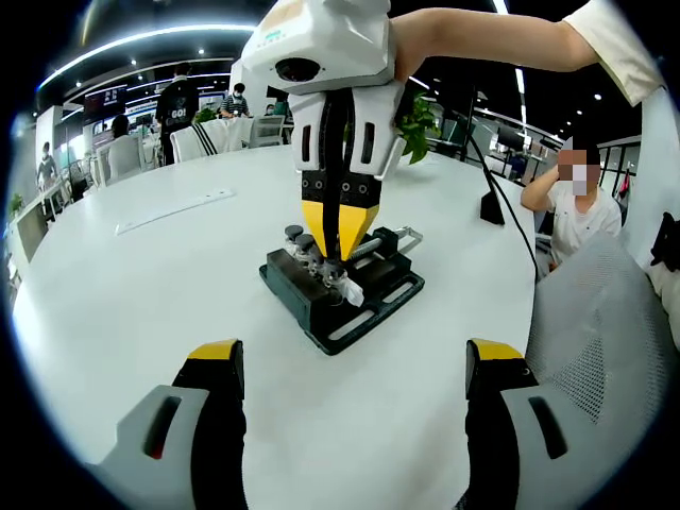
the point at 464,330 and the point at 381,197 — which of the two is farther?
the point at 381,197

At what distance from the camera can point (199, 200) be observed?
0.408 m

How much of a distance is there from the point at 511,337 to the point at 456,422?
5.21 inches

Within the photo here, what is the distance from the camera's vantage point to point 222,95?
159.64 inches

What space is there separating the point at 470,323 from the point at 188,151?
113.4 centimetres

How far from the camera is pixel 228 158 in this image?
779 millimetres

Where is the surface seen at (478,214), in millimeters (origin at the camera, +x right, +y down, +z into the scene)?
(354, -89, 537)

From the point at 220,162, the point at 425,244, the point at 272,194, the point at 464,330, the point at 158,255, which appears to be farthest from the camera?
the point at 220,162

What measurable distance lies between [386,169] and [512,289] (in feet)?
0.940

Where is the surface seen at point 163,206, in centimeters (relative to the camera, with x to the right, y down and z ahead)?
(-42.0, -9.1, 37.3)

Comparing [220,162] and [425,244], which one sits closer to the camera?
[425,244]

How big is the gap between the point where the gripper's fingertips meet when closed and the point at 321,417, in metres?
0.067

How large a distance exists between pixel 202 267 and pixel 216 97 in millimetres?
6211

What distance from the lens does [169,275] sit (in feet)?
0.708

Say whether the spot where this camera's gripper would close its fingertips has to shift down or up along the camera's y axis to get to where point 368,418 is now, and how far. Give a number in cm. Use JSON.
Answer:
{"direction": "down", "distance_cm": 6.5}

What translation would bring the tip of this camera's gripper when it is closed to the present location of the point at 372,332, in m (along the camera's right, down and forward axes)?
(0.018, 0.021, 0.083)

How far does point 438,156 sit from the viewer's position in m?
1.484

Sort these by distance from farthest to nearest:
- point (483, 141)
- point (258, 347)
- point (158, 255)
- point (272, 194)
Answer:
1. point (483, 141)
2. point (272, 194)
3. point (158, 255)
4. point (258, 347)

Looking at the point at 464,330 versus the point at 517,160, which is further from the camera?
the point at 517,160

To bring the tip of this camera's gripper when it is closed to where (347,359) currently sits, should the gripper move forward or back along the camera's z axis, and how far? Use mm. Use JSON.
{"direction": "forward", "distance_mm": 55}

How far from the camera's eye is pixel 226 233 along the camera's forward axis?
0.314m

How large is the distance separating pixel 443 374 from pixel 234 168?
2.517 feet

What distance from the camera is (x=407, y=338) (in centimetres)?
19.5

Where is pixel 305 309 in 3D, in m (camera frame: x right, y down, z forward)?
(-0.035, 0.051, 0.176)

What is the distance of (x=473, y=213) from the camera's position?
530 mm

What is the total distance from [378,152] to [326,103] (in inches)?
2.12

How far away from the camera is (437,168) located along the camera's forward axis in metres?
1.036
